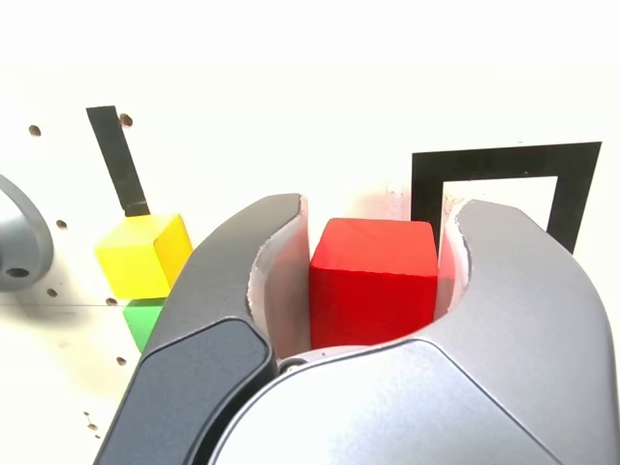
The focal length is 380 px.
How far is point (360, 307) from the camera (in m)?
0.120
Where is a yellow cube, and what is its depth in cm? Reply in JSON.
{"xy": [142, 256], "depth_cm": 22.2}
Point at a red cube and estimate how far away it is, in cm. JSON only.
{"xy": [364, 305], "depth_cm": 11.9}
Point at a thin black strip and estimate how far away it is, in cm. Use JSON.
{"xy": [104, 118], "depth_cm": 22.8}
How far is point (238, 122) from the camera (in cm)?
21.8
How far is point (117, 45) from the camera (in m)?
0.208
